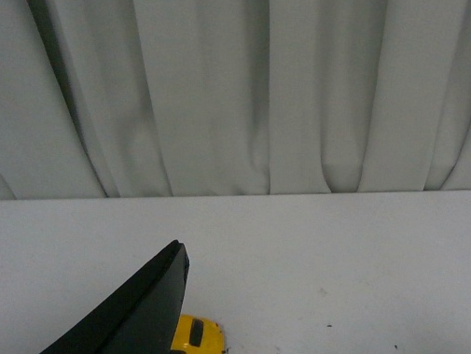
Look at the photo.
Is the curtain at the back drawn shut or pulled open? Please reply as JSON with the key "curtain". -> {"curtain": "shut"}
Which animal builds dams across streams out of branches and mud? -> The beaver
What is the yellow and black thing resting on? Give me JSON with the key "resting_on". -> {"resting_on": "white table"}
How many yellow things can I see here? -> There is one yellow thing in view.
My fingers need to get to the spot at (193, 346). Left or right, up or down, forward or back, by how much each? -> left by 92 mm, then down by 229 mm, then forward by 119 mm
